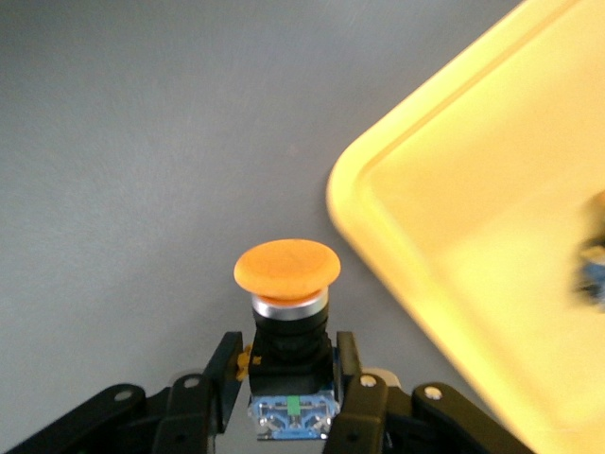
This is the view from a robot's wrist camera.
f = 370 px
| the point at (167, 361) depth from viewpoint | 290 mm |
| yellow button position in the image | (286, 270) |
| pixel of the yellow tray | (473, 217) |
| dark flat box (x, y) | can't see any dark flat box |
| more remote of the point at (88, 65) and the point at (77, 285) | the point at (77, 285) |
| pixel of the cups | not in frame |
